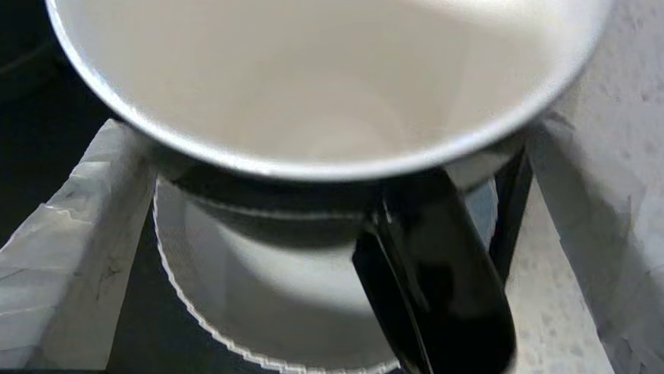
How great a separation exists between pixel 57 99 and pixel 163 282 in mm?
79

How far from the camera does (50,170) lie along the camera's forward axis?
0.516ft

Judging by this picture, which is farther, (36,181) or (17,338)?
(36,181)

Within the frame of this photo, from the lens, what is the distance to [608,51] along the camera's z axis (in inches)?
7.15

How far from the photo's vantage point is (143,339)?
0.139 meters

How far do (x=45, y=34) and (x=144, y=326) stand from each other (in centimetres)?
10.2

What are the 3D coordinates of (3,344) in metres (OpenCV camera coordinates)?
(-0.043, 0.020, 0.062)

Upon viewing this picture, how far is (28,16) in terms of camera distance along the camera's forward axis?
0.149 m

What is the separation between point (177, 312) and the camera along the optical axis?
0.142m

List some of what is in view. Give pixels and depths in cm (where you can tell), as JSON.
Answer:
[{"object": "white saucer", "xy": [242, 297], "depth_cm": 14.6}, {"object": "small black cup", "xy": [326, 23]}]

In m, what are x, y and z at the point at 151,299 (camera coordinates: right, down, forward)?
(-0.054, 0.033, 0.144)

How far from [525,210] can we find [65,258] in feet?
0.433

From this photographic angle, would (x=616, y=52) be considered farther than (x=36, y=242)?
Yes

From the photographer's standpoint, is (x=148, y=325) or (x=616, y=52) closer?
(x=148, y=325)

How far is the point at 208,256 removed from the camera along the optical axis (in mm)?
149

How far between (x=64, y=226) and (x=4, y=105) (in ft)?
0.383

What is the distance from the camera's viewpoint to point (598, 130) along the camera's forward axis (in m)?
0.169

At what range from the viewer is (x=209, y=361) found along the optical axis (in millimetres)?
137
